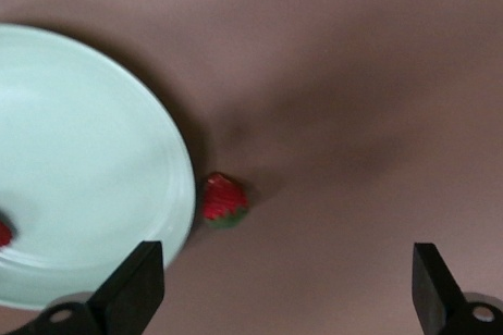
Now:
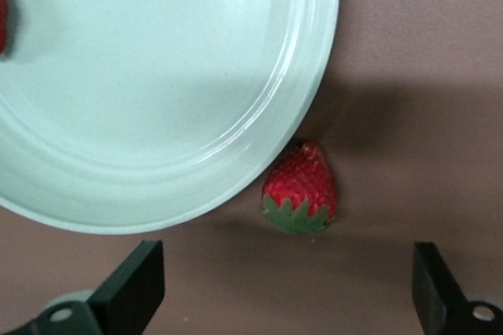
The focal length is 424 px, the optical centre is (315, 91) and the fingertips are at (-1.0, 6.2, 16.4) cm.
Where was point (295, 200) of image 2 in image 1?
[220, 213]
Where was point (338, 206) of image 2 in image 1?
[249, 196]
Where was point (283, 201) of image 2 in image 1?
[215, 217]
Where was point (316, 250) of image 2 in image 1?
[255, 223]
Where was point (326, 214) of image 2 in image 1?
[241, 208]
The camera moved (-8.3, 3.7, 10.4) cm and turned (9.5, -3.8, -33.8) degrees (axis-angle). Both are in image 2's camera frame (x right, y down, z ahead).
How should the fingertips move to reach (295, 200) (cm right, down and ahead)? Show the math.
Same point in image 1: (220, 213)
Lens distortion: small
Corrected for the turn = (220, 213) rotated by (-9.5, 3.8, 33.8) degrees = (170, 217)
Disparity in x = 170 - 295 = -125 px
Pixels from centre = 170 - 315 = -145 px
Depth = (focal length × move right - pixels from centre × move ahead) / disparity = (424 × (-8.3) - (-145) × 10.4) / (-125) = (-3519.2 - (-1508)) / (-125) = -2011.2 / (-125) = 16.1 cm
Right of the camera = (x - centre x) × depth / focal length = (295 - 315) × 16.1 / 424 = -0.8 cm
Down from the camera = (y - centre y) × depth / focal length = (200 - 91) × 16.1 / 424 = 4.1 cm
Offset = (right, down, depth) - fingertips = (-0.8, 4.1, 16.1) - (-1.0, 6.2, 16.4) = (0.2, -2.1, -0.3) cm
Between the fingers? no
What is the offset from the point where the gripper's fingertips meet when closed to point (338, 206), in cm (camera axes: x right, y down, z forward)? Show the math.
Same point in image 1: (249, 196)
Lens distortion: small
Corrected for the turn = (249, 196) rotated by (-9.5, 3.8, 33.8) degrees = (204, 219)
Disparity in x = 204 - 338 = -134 px
Pixels from centre = 204 - 315 = -111 px
Depth = (focal length × move right - pixels from centre × move ahead) / disparity = (424 × (-8.3) - (-111) × 10.4) / (-134) = (-3519.2 - (-1154.4)) / (-134) = -2364.8 / (-134) = 17.6 cm
Right of the camera = (x - centre x) × depth / focal length = (338 - 315) × 17.6 / 424 = 1.0 cm
Down from the camera = (y - centre y) × depth / focal length = (206 - 91) × 17.6 / 424 = 4.8 cm
Offset = (right, down, depth) - fingertips = (1.0, 4.8, 17.6) - (-1.0, 6.2, 16.4) = (2.0, -1.4, 1.2) cm
Between the fingers? maybe
